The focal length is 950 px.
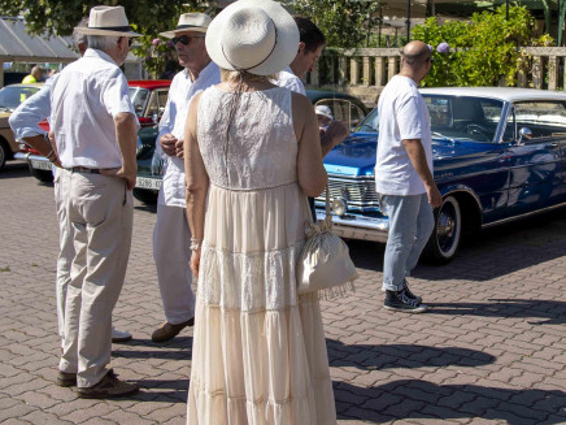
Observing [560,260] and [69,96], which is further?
[560,260]

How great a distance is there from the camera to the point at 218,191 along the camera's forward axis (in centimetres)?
366

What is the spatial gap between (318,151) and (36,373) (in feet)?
8.35

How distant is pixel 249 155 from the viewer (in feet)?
11.7

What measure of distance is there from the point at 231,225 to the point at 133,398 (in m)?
1.70

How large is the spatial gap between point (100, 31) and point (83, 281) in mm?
1289

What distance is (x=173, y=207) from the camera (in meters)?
5.67

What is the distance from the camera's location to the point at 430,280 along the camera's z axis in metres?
7.76

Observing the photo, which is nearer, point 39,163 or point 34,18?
point 39,163

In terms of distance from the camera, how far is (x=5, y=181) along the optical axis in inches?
594

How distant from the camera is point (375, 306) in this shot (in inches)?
270

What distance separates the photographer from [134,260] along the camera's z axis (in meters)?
8.56

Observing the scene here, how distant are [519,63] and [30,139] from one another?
1167 centimetres

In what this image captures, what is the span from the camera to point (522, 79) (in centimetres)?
1542

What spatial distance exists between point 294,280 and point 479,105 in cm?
618

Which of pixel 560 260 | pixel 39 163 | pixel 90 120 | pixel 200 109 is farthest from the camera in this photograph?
pixel 39 163

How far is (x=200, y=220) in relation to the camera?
3.82 metres

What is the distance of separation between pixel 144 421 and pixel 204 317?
1179 mm

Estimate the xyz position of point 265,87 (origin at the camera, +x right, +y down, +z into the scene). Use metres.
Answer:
(-0.06, -0.47, 3.64)

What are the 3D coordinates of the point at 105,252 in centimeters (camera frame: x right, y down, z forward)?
(-86, 20, 477)

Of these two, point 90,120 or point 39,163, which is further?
point 39,163

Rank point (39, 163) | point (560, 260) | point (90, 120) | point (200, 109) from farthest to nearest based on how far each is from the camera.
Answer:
point (39, 163) → point (560, 260) → point (90, 120) → point (200, 109)

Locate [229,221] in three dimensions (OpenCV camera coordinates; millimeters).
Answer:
(-200, 34, 3619)
